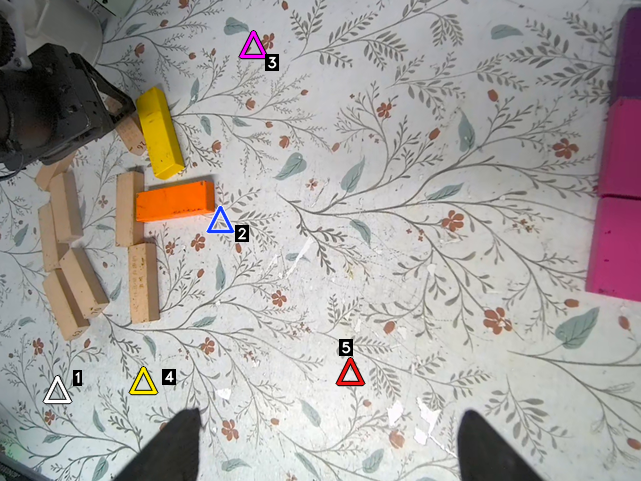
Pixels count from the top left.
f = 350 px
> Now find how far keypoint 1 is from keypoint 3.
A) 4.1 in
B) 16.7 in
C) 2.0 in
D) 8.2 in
B
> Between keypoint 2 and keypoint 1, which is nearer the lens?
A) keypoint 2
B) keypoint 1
A
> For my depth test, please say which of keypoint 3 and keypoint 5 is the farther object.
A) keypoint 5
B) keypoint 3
B
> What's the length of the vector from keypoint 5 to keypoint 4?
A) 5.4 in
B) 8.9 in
B
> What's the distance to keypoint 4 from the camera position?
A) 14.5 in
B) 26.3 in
A
